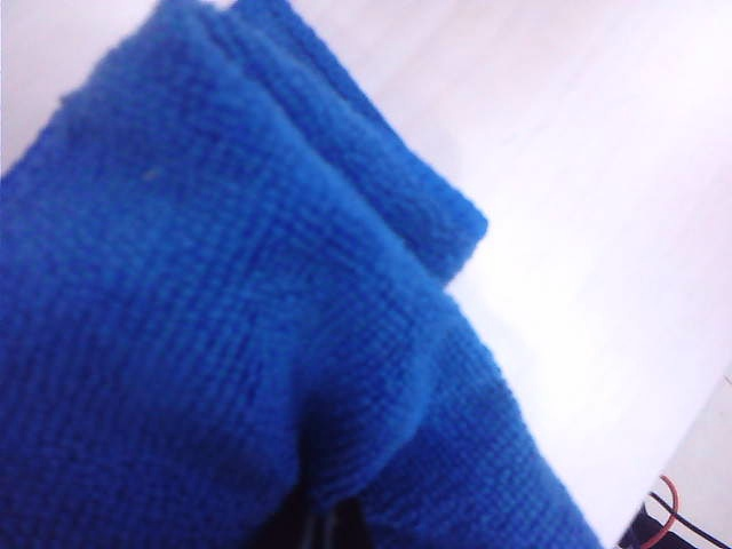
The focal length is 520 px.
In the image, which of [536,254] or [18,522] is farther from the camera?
[536,254]

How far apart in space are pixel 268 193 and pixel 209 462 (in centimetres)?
4.0

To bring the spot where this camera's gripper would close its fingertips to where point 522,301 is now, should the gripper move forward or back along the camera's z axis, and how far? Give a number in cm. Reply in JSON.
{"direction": "forward", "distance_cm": 2.5}

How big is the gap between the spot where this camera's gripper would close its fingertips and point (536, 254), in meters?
0.068

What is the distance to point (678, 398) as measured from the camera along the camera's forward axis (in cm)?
14.0

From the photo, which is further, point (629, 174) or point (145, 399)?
point (629, 174)

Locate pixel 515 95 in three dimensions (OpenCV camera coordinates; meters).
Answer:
(0.030, -0.039, 0.114)

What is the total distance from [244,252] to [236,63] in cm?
2.8

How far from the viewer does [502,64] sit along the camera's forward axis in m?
0.112

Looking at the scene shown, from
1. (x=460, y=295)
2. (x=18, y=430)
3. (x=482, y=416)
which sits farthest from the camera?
(x=460, y=295)

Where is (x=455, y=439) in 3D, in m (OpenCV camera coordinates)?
(0.014, 0.028, 0.088)

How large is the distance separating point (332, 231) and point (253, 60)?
0.028 metres

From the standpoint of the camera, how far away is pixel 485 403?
3.57 inches

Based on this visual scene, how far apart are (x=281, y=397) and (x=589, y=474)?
9.3 centimetres

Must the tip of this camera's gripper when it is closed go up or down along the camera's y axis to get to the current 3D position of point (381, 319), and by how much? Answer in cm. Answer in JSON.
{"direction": "up", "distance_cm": 3.1}

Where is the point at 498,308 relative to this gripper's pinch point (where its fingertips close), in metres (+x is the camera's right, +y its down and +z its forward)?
(0.037, -0.031, 0.023)

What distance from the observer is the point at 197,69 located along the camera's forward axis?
7.2cm

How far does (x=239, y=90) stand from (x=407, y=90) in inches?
1.68

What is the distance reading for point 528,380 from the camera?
0.402 ft

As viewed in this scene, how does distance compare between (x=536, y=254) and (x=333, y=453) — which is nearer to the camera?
(x=333, y=453)

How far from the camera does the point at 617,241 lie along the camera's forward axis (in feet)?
0.418

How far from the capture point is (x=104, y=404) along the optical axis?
0.071 metres

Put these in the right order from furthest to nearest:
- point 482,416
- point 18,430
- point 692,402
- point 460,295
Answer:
point 692,402 → point 460,295 → point 482,416 → point 18,430

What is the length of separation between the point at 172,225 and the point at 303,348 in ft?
0.084

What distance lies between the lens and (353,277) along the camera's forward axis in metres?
0.078

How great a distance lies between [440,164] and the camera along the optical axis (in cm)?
10.9

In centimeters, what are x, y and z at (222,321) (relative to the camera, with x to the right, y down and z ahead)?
(-2.1, 0.6, 7.3)
